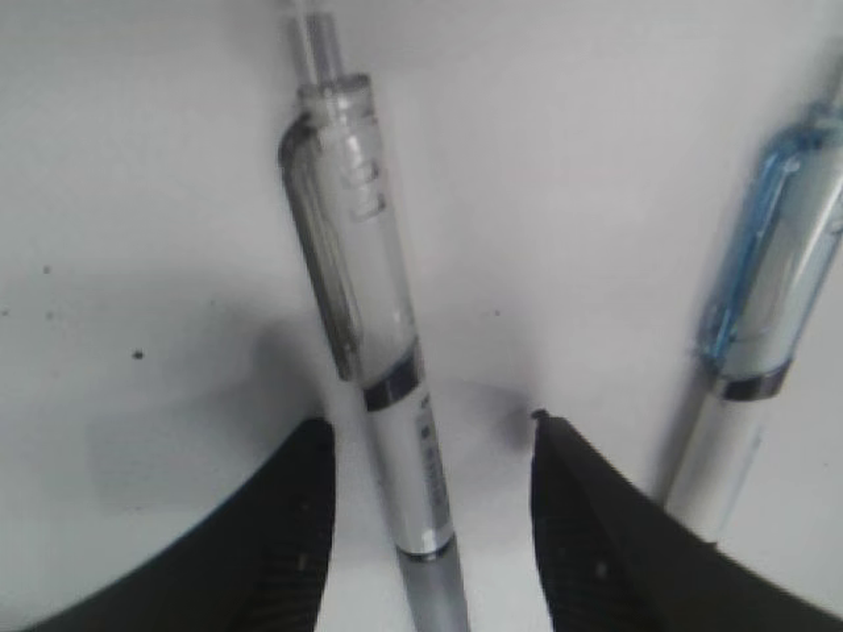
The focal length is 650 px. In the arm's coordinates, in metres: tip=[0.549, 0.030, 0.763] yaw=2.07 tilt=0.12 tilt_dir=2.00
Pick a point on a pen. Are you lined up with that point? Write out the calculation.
Pen: at (780, 256)
Going straight down, the gripper lands at: (434, 465)
Error right in the image: about 0.059 m
Error up in the image: about 0.039 m
Image right, in the arm's axes = (cos(yaw), sin(yaw)) = (cos(2.07), sin(2.07)) = (-0.479, 0.878)
Image up, in the arm's axes = (-sin(yaw), cos(yaw)) = (-0.878, -0.479)
Move = error right * image right + error up * image up = 0.059 * (-0.479, 0.878) + 0.039 * (-0.878, -0.479) = (-0.063, 0.033) m
Target = tip + move = (0.549, 0.030) + (-0.063, 0.033) = (0.486, 0.063) m
Distance to move = sqrt((-0.063)^2 + 0.033^2) = 0.071 m
Lined up (within 0.02 m)? 0.071 >= 0.02, so no
